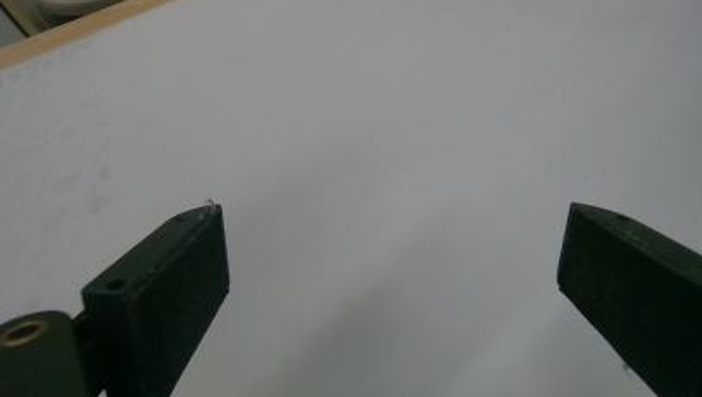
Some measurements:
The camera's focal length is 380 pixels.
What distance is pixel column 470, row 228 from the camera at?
Depth: 171mm.
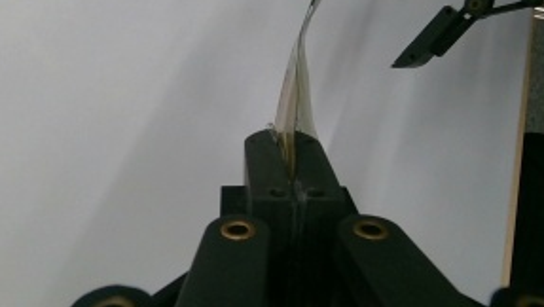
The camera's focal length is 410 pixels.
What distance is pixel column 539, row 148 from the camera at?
Depth: 405mm.
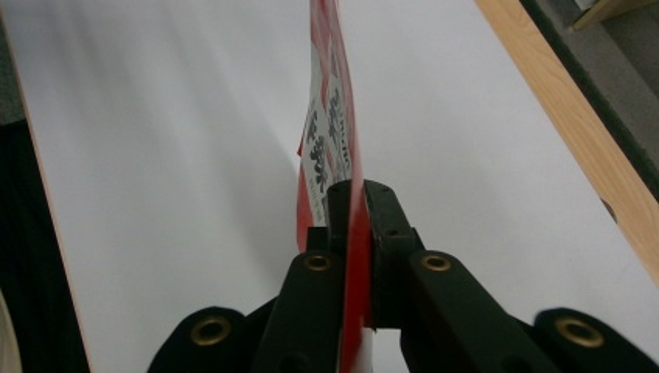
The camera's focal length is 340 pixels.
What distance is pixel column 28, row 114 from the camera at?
Depth: 303mm.
